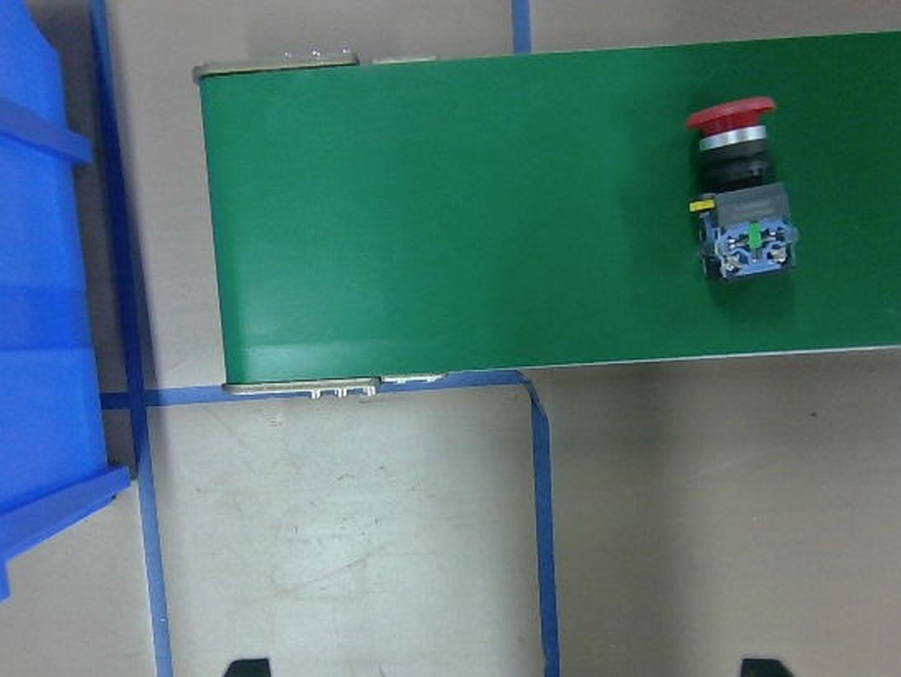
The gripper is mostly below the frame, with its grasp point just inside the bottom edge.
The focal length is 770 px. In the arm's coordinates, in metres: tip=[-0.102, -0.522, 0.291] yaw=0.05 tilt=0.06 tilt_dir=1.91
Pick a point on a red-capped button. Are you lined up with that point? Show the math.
Red-capped button: at (740, 114)
Where the gripper would land: (486, 464)
Offset right in the picture ≈ 0.119 m
Offset up in the picture ≈ 0.174 m
Picture right, in the arm's axes = (cos(yaw), sin(yaw)) = (cos(0.05), sin(0.05)) = (0.999, 0.050)
Picture up, in the arm's axes = (-sin(yaw), cos(yaw)) = (-0.050, 0.999)
Move = offset right * picture right + offset up * picture up = 0.119 * (0.999, 0.050) + 0.174 * (-0.050, 0.999) = (0.110, 0.180) m
New position = tip + move = (-0.102, -0.522) + (0.110, 0.180) = (0.008, -0.342) m
Distance to move = sqrt(0.110^2 + 0.180^2) = 0.211 m
Lined up (within 0.02 m)? 0.211 >= 0.02, so no
